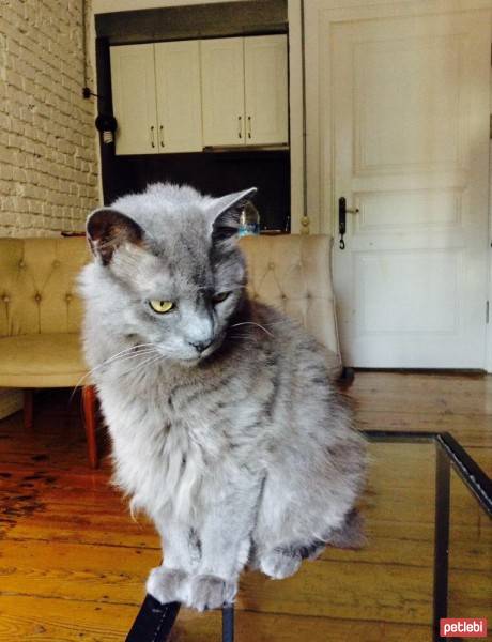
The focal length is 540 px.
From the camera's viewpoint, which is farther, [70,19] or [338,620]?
[70,19]

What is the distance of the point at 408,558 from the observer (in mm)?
947

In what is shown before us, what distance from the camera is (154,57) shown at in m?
3.90

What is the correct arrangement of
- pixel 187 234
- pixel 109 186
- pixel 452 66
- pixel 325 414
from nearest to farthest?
pixel 187 234
pixel 325 414
pixel 452 66
pixel 109 186

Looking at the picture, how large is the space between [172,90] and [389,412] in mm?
2763

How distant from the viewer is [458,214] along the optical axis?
11.6 feet

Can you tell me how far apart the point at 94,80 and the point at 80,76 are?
16 cm

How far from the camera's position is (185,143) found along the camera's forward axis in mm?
3977

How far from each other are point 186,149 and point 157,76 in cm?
56

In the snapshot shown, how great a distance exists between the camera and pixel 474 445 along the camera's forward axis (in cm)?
225

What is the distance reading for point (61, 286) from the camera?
8.61 feet

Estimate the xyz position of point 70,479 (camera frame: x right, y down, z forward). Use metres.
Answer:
(-0.69, 0.62, 2.10)

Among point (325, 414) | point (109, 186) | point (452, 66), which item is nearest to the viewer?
point (325, 414)

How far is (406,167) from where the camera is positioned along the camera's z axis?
139 inches

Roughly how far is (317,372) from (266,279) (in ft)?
4.64

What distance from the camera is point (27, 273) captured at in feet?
8.59

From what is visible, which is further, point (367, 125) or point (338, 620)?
point (367, 125)

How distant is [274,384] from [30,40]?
3070mm

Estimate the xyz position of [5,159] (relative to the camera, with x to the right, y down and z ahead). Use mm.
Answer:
(-1270, -851, 2840)

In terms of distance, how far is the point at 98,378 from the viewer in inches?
33.8

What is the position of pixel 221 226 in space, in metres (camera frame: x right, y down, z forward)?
(-0.04, -0.14, 0.80)

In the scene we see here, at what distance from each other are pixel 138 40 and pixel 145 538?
11.6 ft

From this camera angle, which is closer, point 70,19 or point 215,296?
point 215,296
